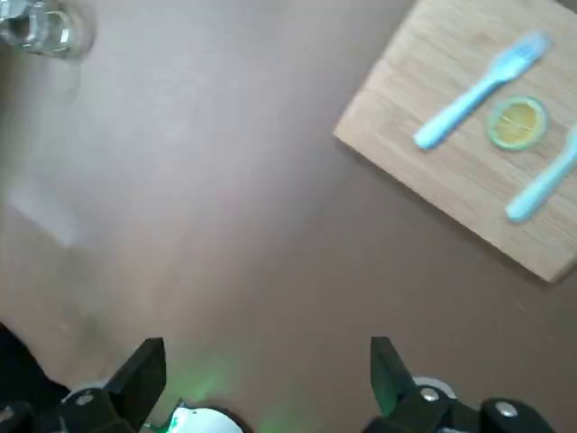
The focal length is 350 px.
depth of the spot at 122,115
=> 0.565 m.
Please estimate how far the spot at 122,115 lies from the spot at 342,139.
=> 0.363 m.
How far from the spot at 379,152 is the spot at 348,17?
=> 0.172 m.
